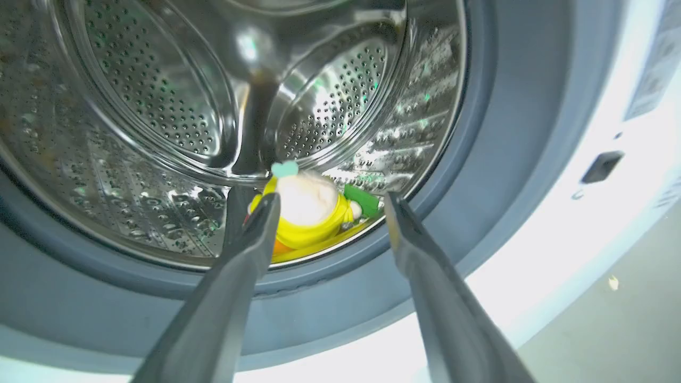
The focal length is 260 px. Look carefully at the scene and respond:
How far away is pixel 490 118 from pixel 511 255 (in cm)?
10.0

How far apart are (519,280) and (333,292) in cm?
15.8

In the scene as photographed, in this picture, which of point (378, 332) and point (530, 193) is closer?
point (530, 193)

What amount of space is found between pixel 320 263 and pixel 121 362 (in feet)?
0.539

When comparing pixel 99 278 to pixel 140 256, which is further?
pixel 140 256

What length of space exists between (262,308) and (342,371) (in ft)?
0.344

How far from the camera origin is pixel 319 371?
0.795 feet

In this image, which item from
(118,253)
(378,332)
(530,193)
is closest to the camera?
(530,193)

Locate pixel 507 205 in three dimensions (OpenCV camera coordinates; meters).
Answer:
(0.113, 0.013, 0.169)

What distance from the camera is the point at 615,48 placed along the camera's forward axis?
0.313 ft

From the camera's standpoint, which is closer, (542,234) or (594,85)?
(594,85)

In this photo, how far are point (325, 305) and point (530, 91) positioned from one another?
0.215 meters

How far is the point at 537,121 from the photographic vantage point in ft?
0.465

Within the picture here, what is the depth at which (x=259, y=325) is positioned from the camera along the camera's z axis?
211 mm

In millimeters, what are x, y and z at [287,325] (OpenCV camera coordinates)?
(-41, 117, 214)

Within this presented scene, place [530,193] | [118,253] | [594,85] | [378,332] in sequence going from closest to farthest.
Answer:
1. [594,85]
2. [530,193]
3. [118,253]
4. [378,332]

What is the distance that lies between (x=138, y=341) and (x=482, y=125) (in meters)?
0.275

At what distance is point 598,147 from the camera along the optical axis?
13.4 cm

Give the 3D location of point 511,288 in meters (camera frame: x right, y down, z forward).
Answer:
(0.148, 0.088, 0.215)

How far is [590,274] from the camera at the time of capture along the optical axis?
0.194 meters

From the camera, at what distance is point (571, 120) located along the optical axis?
12.4cm

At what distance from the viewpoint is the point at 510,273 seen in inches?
7.92

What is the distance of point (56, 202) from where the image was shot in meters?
0.163
